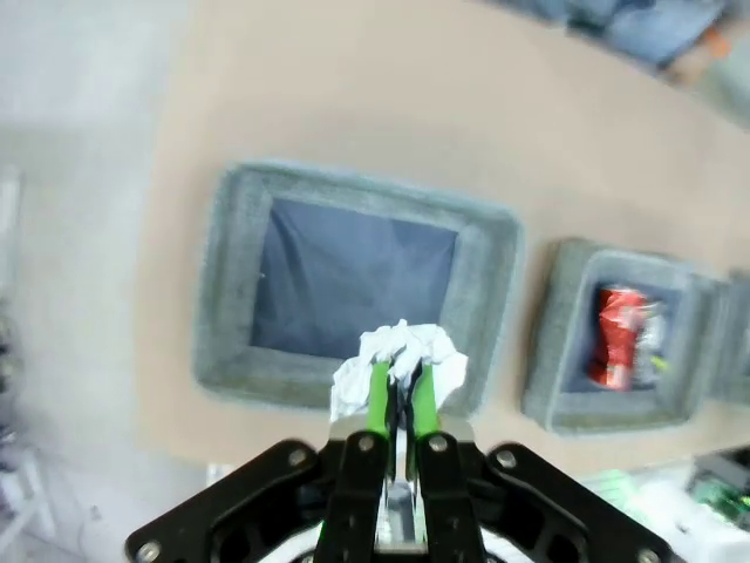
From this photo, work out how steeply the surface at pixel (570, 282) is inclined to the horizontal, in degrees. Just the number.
87

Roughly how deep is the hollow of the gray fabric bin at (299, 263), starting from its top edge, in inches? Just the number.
3

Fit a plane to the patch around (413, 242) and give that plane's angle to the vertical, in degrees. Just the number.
87

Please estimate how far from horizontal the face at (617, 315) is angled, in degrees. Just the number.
14

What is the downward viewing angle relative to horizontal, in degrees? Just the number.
80

